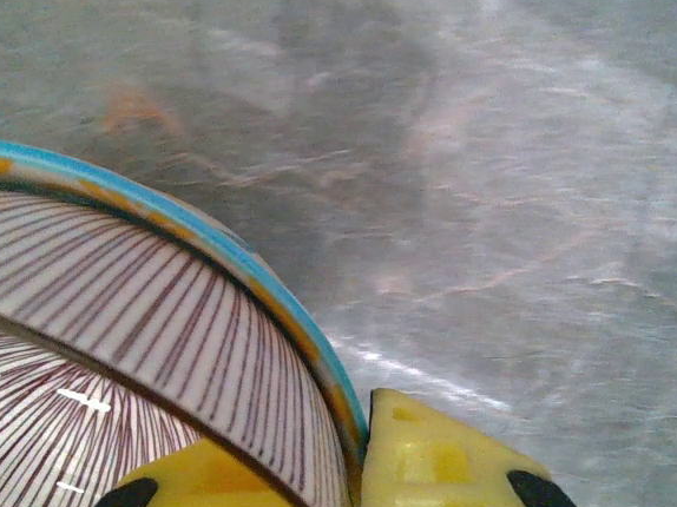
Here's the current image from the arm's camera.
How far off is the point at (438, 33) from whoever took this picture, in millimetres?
Its depth is about 107 mm.
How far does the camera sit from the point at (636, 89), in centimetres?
Looks like 11.2 cm.
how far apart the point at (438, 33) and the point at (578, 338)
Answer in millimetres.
Roughly 98 mm.
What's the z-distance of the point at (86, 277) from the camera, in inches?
It's roughly 2.1 in from the lens.
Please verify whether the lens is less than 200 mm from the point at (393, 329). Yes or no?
Yes
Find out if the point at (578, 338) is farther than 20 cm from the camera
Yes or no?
No
